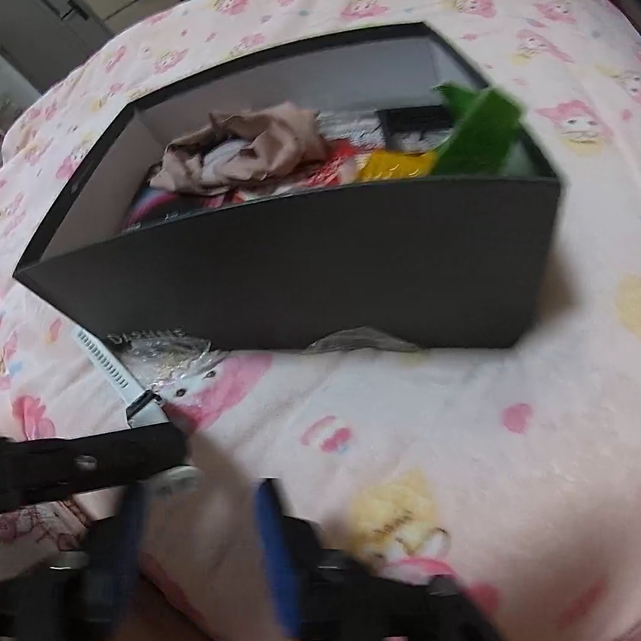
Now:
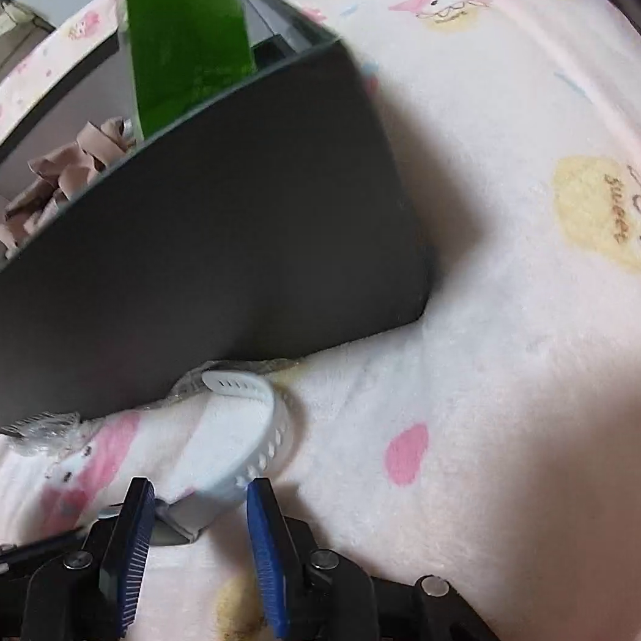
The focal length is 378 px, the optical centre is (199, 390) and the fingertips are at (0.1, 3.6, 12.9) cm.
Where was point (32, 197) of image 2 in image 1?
[196, 140]
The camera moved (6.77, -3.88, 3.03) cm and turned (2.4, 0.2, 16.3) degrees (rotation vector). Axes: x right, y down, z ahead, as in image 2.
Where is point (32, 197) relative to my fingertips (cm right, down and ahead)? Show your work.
Match in image 1: (196, 140)
Lens distortion: too large to triangulate
Estimated depth ≈ 22.7 cm
Right of the camera ≈ -12.1 cm
Down from the camera ≈ -13.9 cm
From the fingertips = (right, down, depth) − fingertips = (-12.1, -13.9, 22.7) − (0.1, 3.6, 12.9) = (-12.2, -17.5, 9.8) cm
Would closing now pinch that exact spot? no
